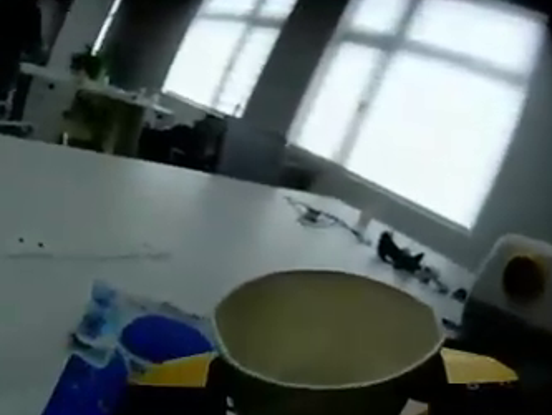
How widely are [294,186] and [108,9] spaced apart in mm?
4371

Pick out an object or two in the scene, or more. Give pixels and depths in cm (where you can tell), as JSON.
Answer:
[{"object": "white paper cup", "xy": [322, 374], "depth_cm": 13.5}, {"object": "dark cable", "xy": [401, 251]}]

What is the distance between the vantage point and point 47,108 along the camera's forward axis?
2.476 meters

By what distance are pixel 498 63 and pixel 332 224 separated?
6.172 ft

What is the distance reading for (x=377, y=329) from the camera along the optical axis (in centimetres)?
13.2

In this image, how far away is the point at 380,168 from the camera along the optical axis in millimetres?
2549

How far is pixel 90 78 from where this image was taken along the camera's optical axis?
2965 millimetres

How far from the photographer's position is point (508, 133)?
6.497ft

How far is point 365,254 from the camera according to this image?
1121 mm

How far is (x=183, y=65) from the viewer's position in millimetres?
4120

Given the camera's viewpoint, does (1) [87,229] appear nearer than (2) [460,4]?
Yes

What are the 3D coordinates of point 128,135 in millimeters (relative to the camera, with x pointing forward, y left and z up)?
(3200, 1461, 696)

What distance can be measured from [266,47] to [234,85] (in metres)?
0.517

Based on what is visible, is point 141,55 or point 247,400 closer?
point 247,400

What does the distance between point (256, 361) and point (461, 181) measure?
7.959 ft

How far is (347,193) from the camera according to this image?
2.688 meters

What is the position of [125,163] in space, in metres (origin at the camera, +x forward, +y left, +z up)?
(1.001, 0.463, 0.132)

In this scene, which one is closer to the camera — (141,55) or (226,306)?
(226,306)
